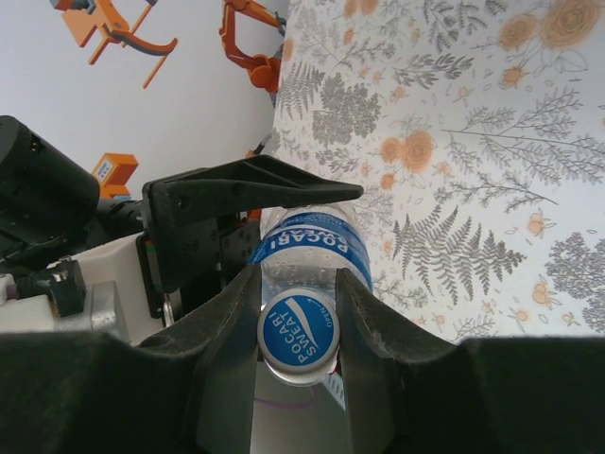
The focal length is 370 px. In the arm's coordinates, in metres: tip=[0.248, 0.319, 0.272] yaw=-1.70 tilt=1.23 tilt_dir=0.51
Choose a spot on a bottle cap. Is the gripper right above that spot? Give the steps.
Bottle cap: pixel (299, 334)
Spot straight below the gripper: (591, 250)
Gap right in the image ≈ 0.022 m (measured parallel to the ground, though from here the point appears left of the landing spot)
Gap up in the image ≈ -0.017 m
Image right, in the arm's axes = (cos(yaw), sin(yaw)) = (cos(-1.70), sin(-1.70)) = (-0.129, -0.992)
Image up, in the arm's axes = (-sin(yaw), cos(yaw)) = (0.992, -0.129)
Move = gap right × image right + gap up × image up = 0.022 × (-0.129, -0.992) + (-0.017) × (0.992, -0.129) = (-0.020, -0.020) m
Goal = tip + move = (0.248, 0.319) + (-0.020, -0.020) = (0.228, 0.299) m
Distance to move = √((-0.020)² + (-0.020)²) = 0.028 m
Lined up (within 0.02 m)? 0.028 ≥ 0.02, so no
